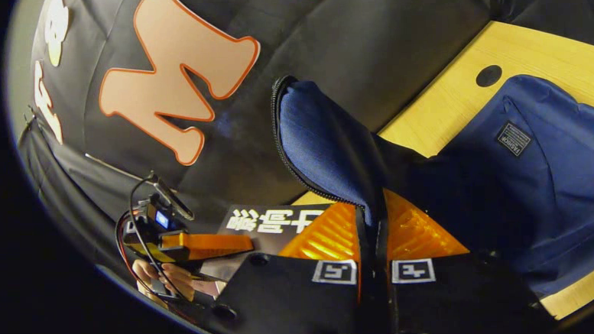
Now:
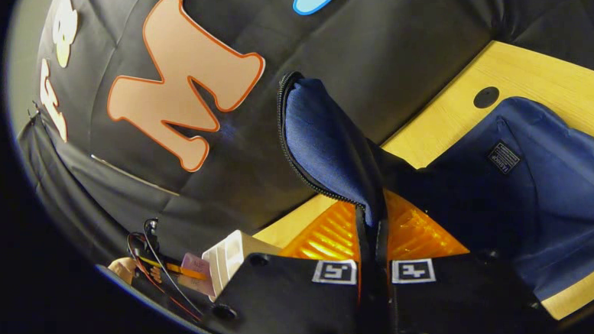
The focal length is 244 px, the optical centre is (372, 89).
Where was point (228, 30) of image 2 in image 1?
[222, 14]
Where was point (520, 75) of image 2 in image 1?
[523, 53]
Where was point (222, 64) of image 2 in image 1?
[215, 50]
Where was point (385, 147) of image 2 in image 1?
[386, 132]
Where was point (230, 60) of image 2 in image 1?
[224, 45]
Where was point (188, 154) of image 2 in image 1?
[183, 147]
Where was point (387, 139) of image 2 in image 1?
[389, 122]
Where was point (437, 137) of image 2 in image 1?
[440, 119]
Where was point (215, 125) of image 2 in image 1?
[210, 114]
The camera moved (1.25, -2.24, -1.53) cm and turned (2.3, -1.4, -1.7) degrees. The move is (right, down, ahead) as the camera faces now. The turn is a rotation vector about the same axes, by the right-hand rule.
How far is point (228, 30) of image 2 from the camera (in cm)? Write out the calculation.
Same point in image 1: (222, 14)
Lens distortion: too large to triangulate
Estimated depth: about 41.1 cm
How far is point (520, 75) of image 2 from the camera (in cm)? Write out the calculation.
Same point in image 1: (523, 53)
Lens distortion: too large to triangulate
Estimated depth: about 42.5 cm
